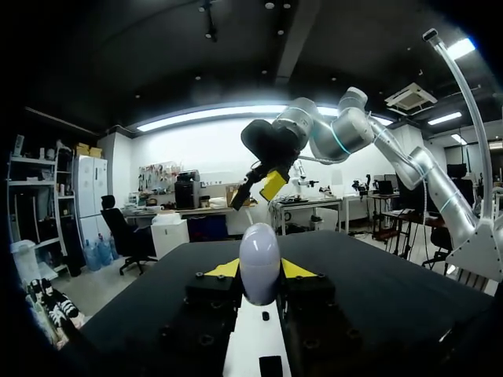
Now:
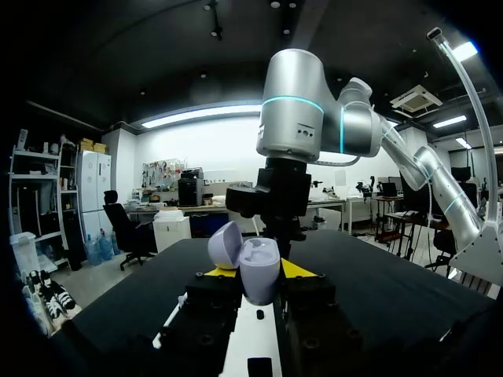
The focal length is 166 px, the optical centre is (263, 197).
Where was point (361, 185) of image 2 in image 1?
[357, 184]
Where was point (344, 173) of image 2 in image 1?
[340, 173]
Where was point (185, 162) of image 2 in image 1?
[181, 165]
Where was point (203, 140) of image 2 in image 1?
[198, 142]
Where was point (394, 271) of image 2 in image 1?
[391, 270]
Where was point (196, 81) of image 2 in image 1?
[193, 83]
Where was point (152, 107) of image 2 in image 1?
[147, 111]
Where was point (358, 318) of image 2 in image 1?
[358, 316]
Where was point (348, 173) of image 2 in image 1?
[344, 172]
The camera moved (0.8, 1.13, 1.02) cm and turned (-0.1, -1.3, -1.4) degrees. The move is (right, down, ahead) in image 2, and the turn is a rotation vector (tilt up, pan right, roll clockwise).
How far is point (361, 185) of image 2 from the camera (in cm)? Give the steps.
Same point in image 1: (357, 184)
Lens distortion: too large to triangulate
Depth: about 266.8 cm
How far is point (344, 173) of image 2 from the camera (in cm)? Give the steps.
Same point in image 1: (340, 173)
Lens distortion: too large to triangulate
Depth: about 262.5 cm
